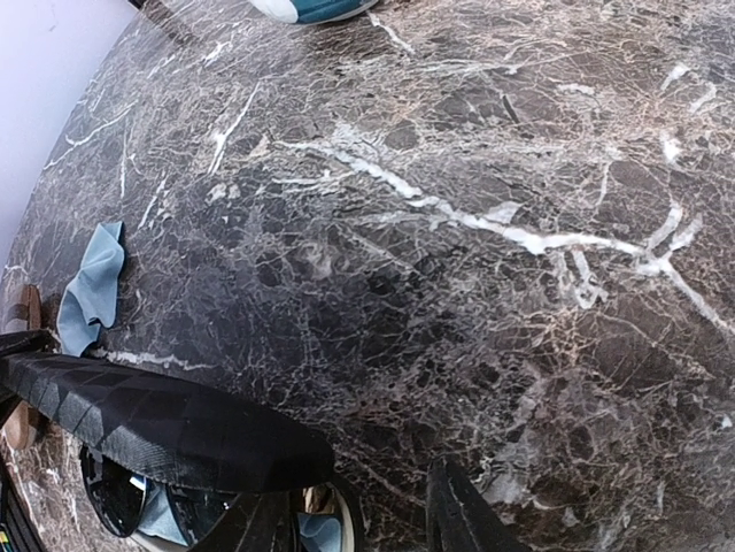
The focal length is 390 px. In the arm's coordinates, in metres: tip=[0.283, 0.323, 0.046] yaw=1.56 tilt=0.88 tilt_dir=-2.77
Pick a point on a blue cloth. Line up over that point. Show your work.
Blue cloth: pixel (90, 296)
Where the gripper would land: (358, 477)
Offset right in the image ≈ -0.205 m
Offset up in the image ≈ 0.082 m
Image right, in the arm's axes = (cos(yaw), sin(yaw)) = (cos(1.56), sin(1.56)) = (0.011, 1.000)
Image up, in the arm's axes = (-sin(yaw), cos(yaw)) = (-1.000, 0.011)
Move = offset right × image right + offset up × image up = -0.205 × (0.011, 1.000) + 0.082 × (-1.000, 0.011) = (-0.084, -0.204) m
Goal = tip + move = (0.283, 0.323) + (-0.084, -0.204) = (0.199, 0.119) m
Length of the move = √((-0.084)² + (-0.204)²) = 0.221 m
Already lined up (within 0.02 m)? 0.221 ≥ 0.02, so no
